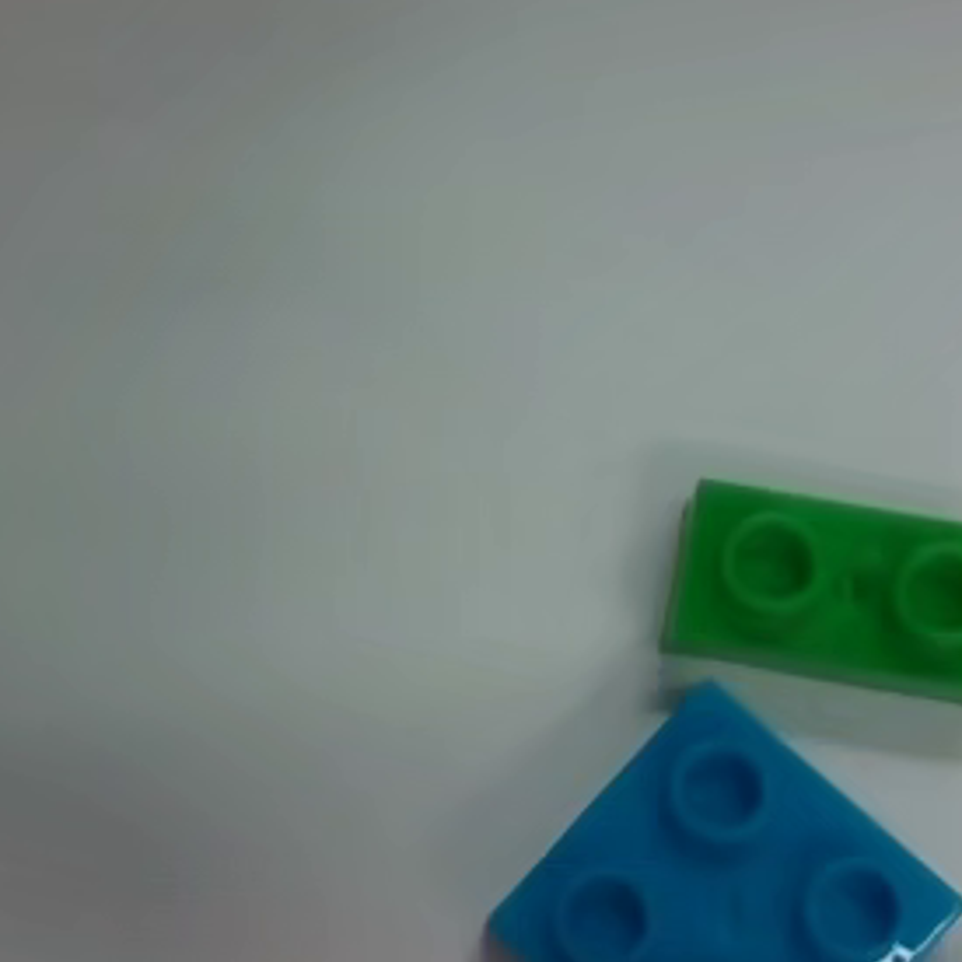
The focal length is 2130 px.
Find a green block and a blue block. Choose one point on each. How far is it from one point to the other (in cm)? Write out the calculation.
Green block: at (806, 585), depth ≈ 19.6 cm
Blue block: at (722, 911), depth ≈ 19.3 cm
Difference in the image plane ≈ 3.1 cm
Depth difference = 19.6 - 19.3 = 0.3 cm
Total distance = sqrt(difference in the image plane^2 + depth difference^2) = sqrt(3.1^2 + 0.3^2) = 3.1 cm
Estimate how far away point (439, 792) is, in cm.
20.6
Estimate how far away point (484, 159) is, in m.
0.22
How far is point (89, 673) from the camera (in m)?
0.21
